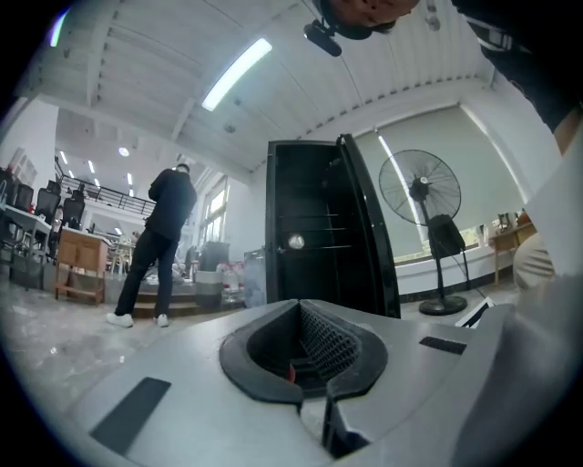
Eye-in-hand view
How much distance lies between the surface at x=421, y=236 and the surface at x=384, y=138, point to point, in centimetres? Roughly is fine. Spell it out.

One hundred sixty-three centimetres.

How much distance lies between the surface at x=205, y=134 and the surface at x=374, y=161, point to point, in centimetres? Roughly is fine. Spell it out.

Three hundred one centimetres.

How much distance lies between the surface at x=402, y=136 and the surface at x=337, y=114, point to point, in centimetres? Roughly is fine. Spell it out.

One hundred fifteen centimetres.

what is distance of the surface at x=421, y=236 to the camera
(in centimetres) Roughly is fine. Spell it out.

One hundred thirty-one centimetres.

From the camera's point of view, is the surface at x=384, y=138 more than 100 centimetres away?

Yes.

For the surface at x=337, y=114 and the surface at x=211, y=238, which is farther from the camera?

The surface at x=211, y=238.

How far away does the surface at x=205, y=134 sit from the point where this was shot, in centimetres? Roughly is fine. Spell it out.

Two hundred centimetres.

